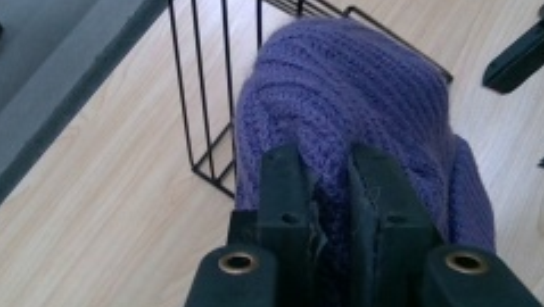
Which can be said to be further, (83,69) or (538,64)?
(83,69)

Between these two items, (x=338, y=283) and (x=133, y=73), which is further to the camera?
(x=133, y=73)

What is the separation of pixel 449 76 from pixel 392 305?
14.90 inches

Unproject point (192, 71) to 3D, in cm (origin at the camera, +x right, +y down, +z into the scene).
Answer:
(-8.5, -8.8, 53.1)

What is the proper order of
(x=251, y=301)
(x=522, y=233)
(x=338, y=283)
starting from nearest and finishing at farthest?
(x=251, y=301) < (x=338, y=283) < (x=522, y=233)

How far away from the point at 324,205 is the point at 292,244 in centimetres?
2.4

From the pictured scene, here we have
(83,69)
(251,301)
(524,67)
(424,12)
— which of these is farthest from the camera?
(83,69)

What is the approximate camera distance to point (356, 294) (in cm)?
9.1

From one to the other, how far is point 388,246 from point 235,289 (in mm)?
26

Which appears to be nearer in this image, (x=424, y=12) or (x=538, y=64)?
(x=538, y=64)

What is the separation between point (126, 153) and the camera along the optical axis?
0.505 meters

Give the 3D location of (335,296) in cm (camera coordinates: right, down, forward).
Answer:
(1.2, 2.8, 9.6)

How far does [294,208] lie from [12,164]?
5.074ft

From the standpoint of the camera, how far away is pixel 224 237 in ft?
1.387

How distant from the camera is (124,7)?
160.6 cm

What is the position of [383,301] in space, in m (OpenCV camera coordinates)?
(0.018, 0.024, 0.080)

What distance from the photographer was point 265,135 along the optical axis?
120 millimetres

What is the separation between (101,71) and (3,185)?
0.431 m

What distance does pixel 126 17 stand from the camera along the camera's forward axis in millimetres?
1582

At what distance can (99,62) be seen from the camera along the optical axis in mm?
1521

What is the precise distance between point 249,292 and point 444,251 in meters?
0.031

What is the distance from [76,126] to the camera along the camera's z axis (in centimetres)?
54.9

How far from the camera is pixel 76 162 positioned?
521 millimetres
